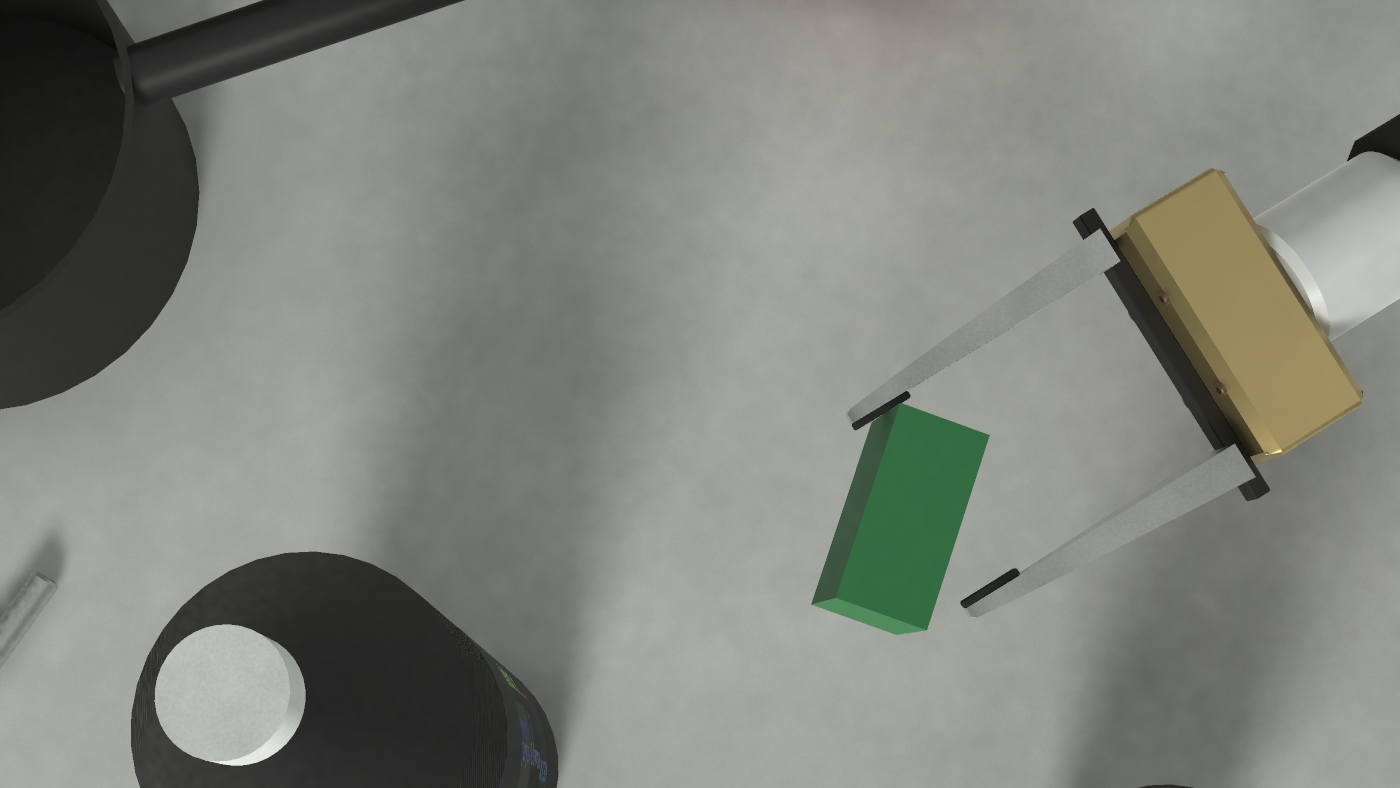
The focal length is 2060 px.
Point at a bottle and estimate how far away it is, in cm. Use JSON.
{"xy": [329, 689], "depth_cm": 48.1}
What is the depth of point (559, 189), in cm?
80.6
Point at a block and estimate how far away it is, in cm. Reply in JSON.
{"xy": [900, 520], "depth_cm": 62.6}
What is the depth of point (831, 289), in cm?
79.3
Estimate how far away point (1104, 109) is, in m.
0.81
